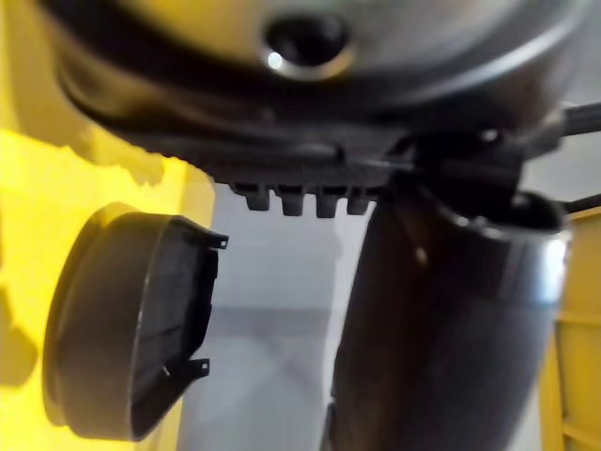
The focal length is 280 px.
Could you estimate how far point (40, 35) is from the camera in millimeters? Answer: 115 millimetres
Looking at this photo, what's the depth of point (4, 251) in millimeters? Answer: 108 millimetres
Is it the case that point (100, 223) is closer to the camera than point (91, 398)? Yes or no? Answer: No
